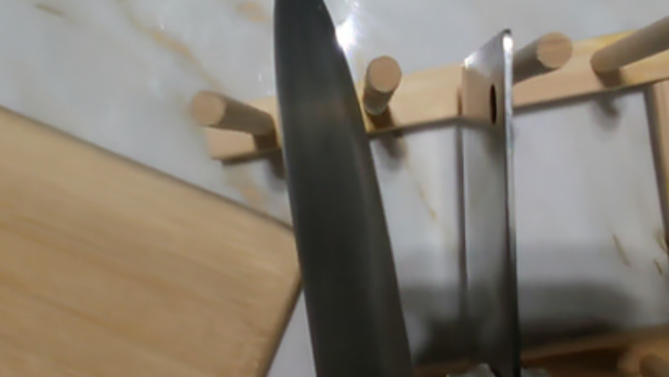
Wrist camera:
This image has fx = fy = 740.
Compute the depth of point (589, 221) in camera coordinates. Approx. 29.0 cm
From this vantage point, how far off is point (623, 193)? Approx. 28.9 cm
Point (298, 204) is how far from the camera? Approx. 25.6 cm
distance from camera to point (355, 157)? Approx. 25.9 cm
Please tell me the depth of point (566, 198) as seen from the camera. Approx. 29.0 cm
